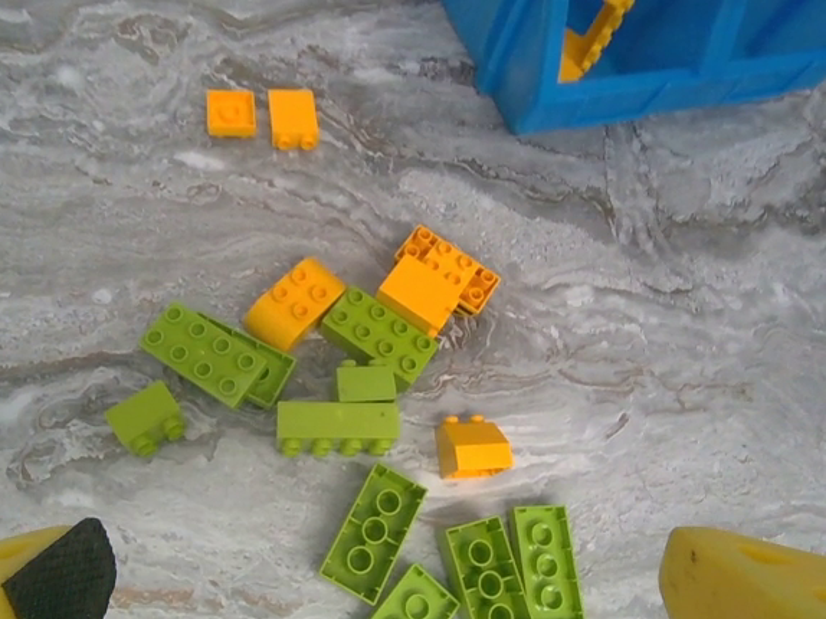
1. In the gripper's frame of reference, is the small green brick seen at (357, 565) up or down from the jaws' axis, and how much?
15.2 centimetres down
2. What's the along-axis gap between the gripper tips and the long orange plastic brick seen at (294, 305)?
23.3 centimetres
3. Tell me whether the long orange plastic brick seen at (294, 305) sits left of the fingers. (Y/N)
Y
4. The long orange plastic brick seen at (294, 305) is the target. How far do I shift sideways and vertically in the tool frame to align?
4.9 centimetres left, 4.7 centimetres down
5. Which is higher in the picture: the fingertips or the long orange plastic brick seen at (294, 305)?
the long orange plastic brick seen at (294, 305)
